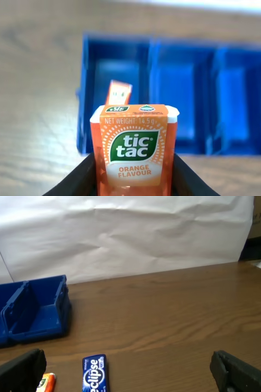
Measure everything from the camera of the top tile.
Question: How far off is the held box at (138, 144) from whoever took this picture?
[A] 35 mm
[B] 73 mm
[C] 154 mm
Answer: [B] 73 mm

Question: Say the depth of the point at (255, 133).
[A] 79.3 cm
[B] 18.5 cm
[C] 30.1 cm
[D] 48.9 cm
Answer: [C] 30.1 cm

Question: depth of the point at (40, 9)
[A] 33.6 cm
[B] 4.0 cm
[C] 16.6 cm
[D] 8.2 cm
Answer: [A] 33.6 cm

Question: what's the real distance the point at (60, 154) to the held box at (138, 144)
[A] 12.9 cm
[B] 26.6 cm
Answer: [B] 26.6 cm

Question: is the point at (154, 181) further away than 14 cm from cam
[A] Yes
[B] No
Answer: [B] No

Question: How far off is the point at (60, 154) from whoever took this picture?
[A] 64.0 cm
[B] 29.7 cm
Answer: [B] 29.7 cm

